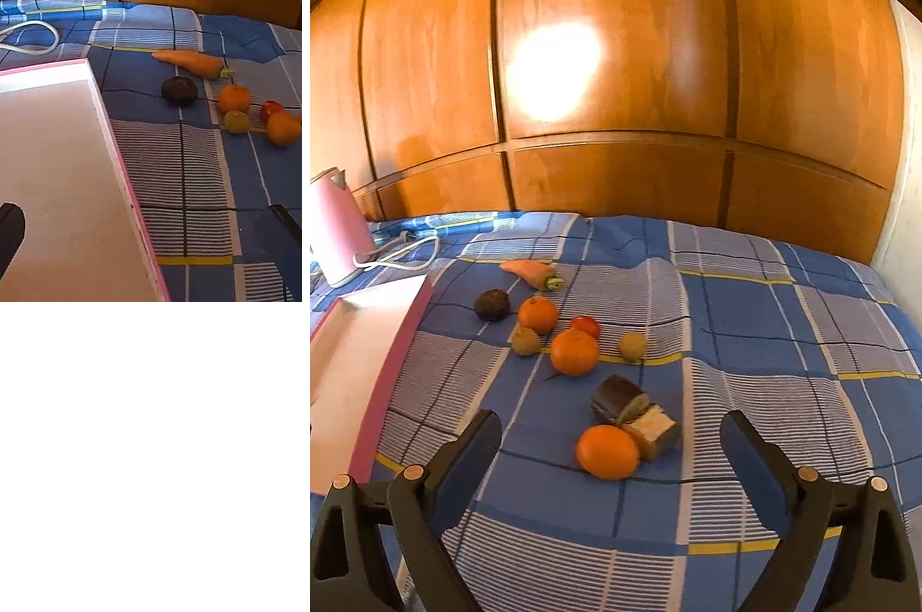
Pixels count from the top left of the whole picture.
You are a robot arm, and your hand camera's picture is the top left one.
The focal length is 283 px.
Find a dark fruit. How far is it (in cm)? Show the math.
Pixel: (179, 91)
Edges: (161, 91), (198, 91)
Apparent size = 198 - 161 = 37 px
True size: about 4.4 cm
Distance = focal length * true size / apparent size = 283 * 4.4 / 37 = 33.7 cm
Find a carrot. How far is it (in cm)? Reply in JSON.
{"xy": [190, 62], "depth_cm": 37.4}
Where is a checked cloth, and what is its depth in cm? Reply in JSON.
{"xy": [190, 151], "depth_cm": 27.3}
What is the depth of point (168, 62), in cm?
39.7
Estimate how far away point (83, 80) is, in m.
0.346
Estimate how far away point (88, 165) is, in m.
0.252
